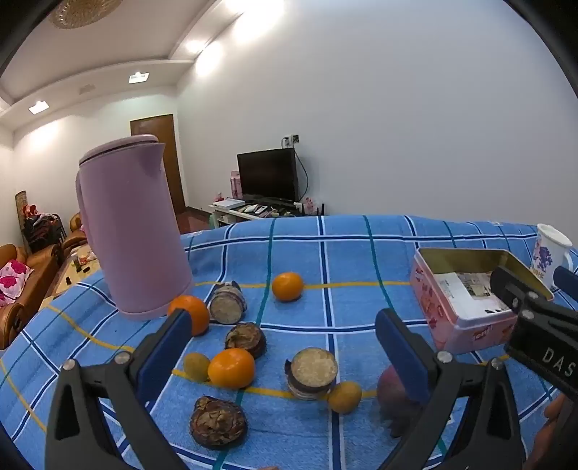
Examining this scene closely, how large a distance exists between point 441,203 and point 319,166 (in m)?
0.977

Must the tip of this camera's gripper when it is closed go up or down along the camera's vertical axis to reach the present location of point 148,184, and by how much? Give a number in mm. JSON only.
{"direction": "up", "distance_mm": 109}

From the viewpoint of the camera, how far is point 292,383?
14.5 cm

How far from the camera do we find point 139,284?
23.6 cm

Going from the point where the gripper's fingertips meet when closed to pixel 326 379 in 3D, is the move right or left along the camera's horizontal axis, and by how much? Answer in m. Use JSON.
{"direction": "right", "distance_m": 0.032}

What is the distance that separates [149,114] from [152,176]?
4.537 meters

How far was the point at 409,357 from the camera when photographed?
69 mm

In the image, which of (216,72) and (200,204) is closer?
(216,72)

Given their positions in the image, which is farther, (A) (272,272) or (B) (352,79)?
(B) (352,79)

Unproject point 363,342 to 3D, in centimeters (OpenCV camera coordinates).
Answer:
(8.1, 9.6, 19.7)

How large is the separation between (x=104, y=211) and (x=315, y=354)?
0.880ft

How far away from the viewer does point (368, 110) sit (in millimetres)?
1185

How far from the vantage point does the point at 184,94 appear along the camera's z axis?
304.3cm

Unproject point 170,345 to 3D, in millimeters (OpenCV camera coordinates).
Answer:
(-48, 42, 80)

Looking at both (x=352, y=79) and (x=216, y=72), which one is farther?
(x=216, y=72)

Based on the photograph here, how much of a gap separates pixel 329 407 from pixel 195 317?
0.160 m

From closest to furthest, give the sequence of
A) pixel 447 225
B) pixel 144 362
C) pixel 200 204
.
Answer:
pixel 144 362 → pixel 447 225 → pixel 200 204

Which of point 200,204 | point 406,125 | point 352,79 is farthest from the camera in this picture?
point 200,204

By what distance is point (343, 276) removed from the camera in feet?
0.984

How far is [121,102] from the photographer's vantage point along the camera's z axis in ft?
8.618

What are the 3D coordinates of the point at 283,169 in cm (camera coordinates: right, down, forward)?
(0.5, -64.8, 175.1)

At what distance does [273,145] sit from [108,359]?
82.06 inches

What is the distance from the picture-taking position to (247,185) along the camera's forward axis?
2175 mm

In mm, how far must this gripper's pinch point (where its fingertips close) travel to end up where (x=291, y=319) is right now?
123

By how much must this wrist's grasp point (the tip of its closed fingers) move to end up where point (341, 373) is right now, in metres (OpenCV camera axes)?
(0.052, 0.077, 0.037)

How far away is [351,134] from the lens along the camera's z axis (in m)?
1.351

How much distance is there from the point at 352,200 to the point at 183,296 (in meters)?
1.518
